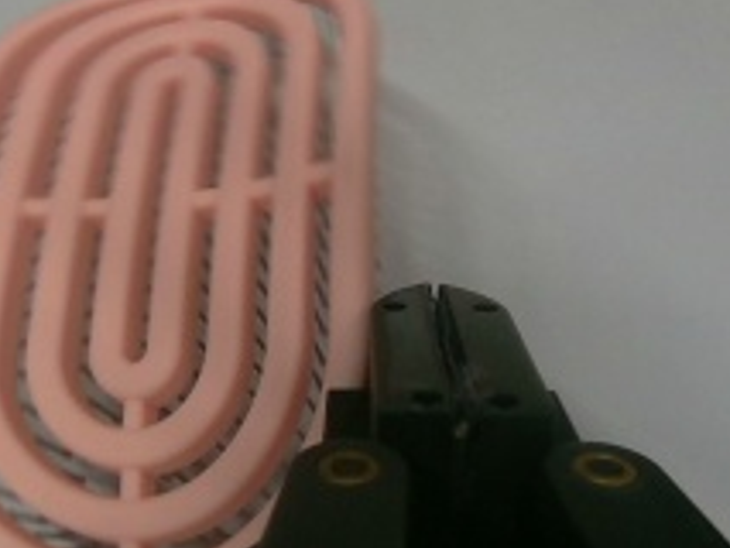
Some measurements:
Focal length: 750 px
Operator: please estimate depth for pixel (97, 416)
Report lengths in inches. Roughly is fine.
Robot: roughly 4 in
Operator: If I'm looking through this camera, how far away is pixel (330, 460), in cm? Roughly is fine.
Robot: roughly 7 cm
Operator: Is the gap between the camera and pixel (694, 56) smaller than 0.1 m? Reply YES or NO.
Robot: NO
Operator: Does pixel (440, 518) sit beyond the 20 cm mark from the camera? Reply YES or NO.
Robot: NO
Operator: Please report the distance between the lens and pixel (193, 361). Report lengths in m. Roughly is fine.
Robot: roughly 0.11 m
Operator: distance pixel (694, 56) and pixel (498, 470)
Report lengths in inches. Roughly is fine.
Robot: roughly 6 in
